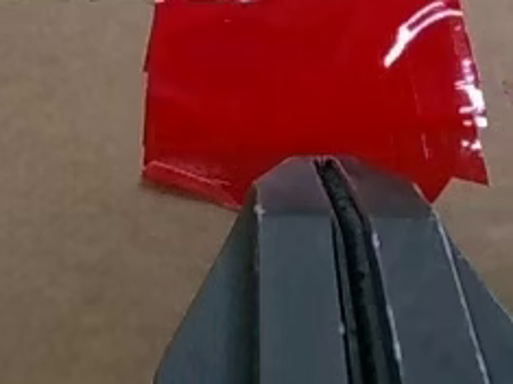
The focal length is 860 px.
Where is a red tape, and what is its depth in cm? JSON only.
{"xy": [308, 81], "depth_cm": 12.4}
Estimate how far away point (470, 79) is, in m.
0.12
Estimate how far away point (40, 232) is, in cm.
11.4
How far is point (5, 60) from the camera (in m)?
0.14
